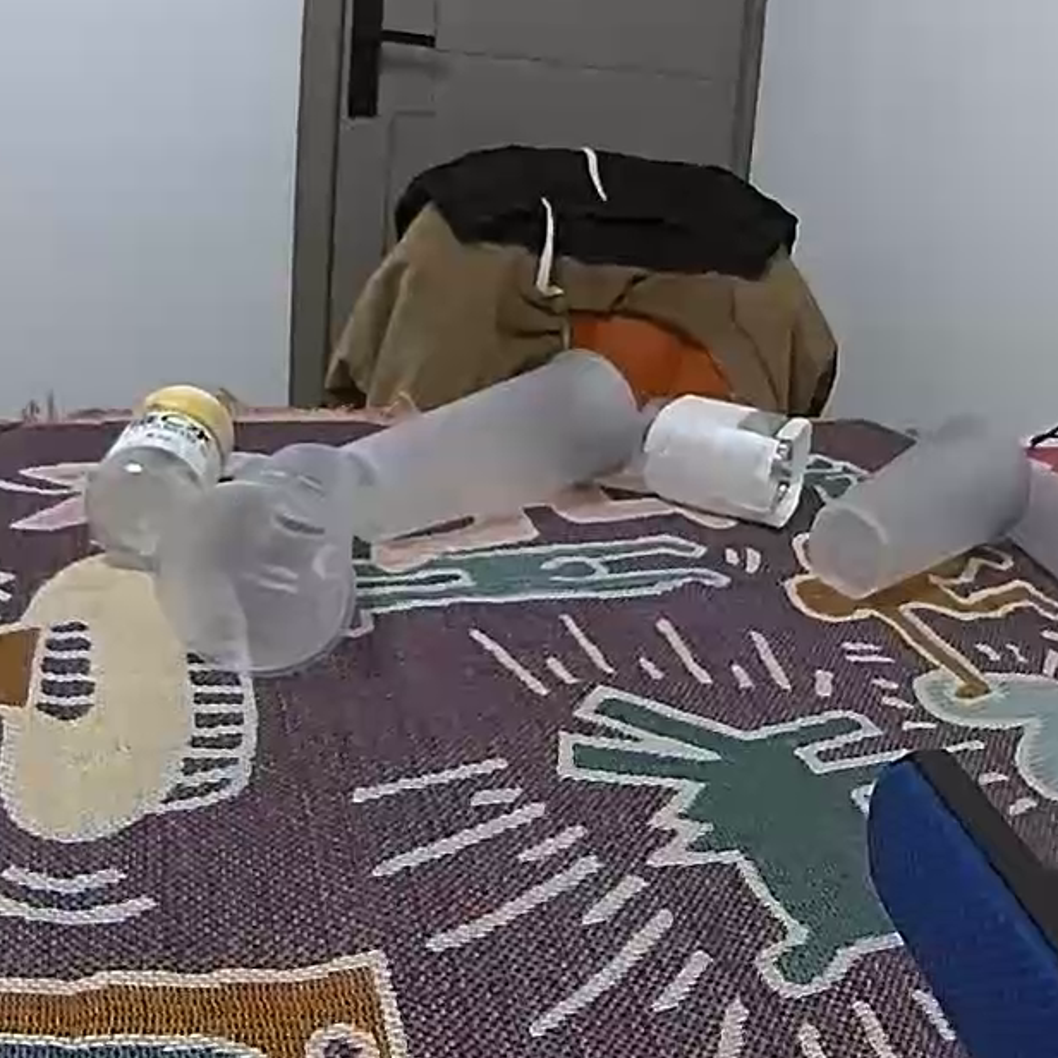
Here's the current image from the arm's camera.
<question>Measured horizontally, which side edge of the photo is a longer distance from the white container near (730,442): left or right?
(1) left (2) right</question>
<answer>1</answer>
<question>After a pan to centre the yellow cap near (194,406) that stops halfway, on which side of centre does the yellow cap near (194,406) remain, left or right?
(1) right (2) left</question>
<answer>2</answer>
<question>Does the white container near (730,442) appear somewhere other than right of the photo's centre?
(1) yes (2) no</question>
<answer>2</answer>
